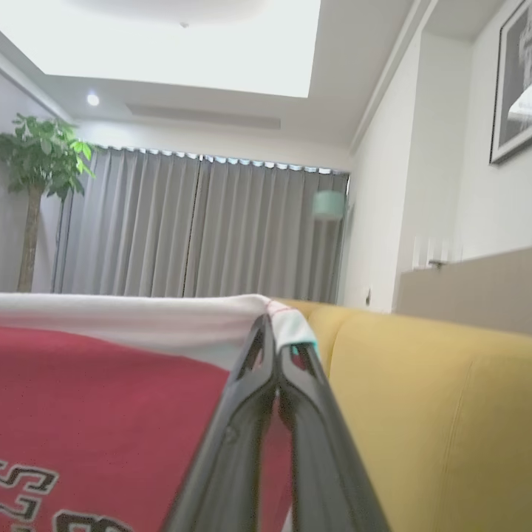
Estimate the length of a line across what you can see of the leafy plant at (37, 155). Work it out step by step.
Real size: about 58.2 cm
Edges: (32, 189), (43, 120)
Size in pixels = sqrt((43 - 32)^2 + (189 - 120)^2) = 70 px
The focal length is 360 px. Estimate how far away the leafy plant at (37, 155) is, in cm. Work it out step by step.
Distance = focal length * real size / size in pixels = 360 * 58.2 / 70 = 299.3 cm
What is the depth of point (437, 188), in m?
1.834
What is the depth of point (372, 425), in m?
0.827
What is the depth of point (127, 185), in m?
3.842
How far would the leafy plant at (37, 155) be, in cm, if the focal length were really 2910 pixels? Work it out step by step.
Distance = focal length * real size / size in pixels = 2910 * 58.2 / 70 = 2419.5 cm
